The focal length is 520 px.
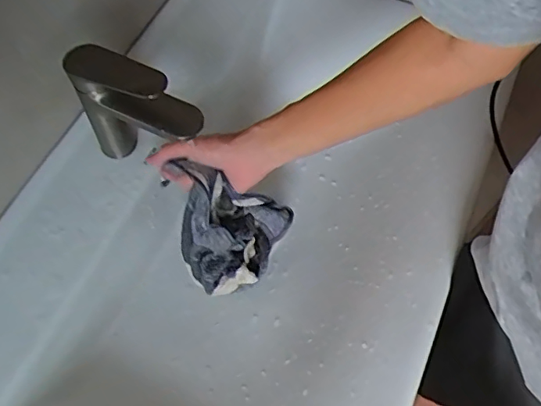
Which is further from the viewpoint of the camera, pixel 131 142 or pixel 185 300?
pixel 185 300

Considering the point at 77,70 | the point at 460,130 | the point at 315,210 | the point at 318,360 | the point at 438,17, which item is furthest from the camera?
the point at 315,210

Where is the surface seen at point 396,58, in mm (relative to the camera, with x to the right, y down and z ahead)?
(115, -132, 475)

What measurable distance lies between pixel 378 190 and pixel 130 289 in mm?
360

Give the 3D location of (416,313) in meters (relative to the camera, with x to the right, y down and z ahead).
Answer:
(0.162, 0.123, 0.578)

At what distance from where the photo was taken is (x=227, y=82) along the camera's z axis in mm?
742

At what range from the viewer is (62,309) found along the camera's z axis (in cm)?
58.1

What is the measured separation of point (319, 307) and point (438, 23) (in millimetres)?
370

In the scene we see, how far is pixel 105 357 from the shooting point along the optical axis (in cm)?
64.9

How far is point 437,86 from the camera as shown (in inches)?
18.56

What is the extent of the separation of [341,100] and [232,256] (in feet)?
0.84

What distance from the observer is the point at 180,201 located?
2.403 feet

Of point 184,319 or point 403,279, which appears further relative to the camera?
point 184,319

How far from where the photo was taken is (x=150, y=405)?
624 mm

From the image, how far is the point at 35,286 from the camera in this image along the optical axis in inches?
22.93

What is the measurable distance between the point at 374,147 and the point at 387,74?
0.28 meters

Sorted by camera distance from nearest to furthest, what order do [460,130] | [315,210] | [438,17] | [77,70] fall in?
[438,17]
[77,70]
[460,130]
[315,210]

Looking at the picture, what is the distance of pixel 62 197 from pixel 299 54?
0.40 metres

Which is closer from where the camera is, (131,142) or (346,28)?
(131,142)

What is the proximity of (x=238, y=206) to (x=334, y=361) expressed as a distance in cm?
22.5

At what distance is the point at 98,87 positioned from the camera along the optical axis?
1.726 feet

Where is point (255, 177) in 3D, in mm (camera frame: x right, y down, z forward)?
(-18, -30, 609)

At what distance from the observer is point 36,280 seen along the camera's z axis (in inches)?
23.03
